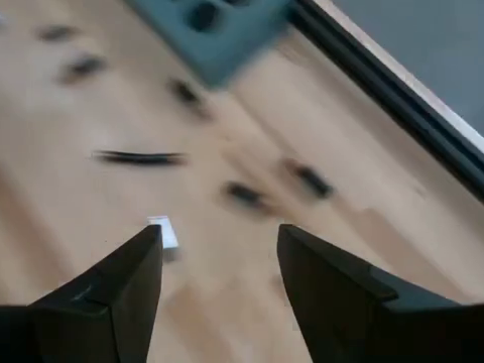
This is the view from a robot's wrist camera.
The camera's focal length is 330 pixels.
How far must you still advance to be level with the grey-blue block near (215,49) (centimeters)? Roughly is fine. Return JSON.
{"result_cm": 22}

